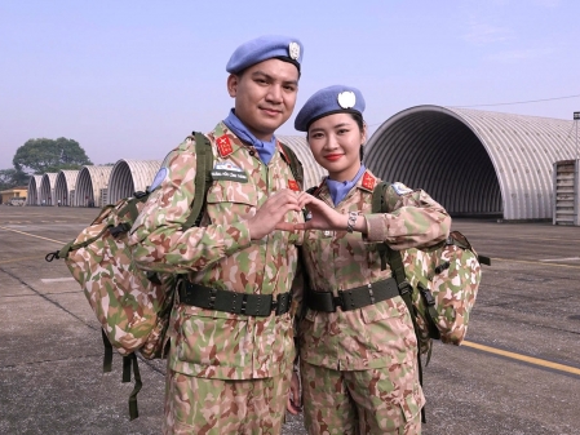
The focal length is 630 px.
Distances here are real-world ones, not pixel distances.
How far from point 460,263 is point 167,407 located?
123 cm

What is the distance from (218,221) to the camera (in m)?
2.19

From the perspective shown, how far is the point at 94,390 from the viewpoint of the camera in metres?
4.60

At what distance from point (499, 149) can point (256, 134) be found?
85.6ft

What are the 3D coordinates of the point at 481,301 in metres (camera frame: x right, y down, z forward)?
(2.40, 1.06, 7.85)

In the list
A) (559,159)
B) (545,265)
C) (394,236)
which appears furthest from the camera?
(559,159)

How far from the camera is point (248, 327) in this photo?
2.21 metres

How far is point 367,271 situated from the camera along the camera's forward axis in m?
2.38

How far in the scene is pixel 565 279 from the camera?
951 cm

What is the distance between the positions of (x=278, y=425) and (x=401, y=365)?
1.66 ft

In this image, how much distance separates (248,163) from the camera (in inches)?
90.6

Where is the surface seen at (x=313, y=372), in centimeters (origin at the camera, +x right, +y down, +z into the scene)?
(9, 60, 242)

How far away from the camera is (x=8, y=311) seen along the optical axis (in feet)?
24.4

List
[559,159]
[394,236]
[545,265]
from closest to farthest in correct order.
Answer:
[394,236] → [545,265] → [559,159]

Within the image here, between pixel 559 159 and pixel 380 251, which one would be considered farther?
pixel 559 159

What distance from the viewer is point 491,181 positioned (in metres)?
38.5

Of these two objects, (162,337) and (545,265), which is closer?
(162,337)

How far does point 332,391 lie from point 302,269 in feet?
1.58

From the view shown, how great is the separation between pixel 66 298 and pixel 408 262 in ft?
22.4

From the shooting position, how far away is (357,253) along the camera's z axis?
7.75ft

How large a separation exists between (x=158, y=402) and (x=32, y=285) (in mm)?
5929

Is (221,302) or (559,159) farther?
(559,159)

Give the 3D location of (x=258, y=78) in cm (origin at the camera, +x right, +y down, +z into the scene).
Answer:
(-11, -50, 227)
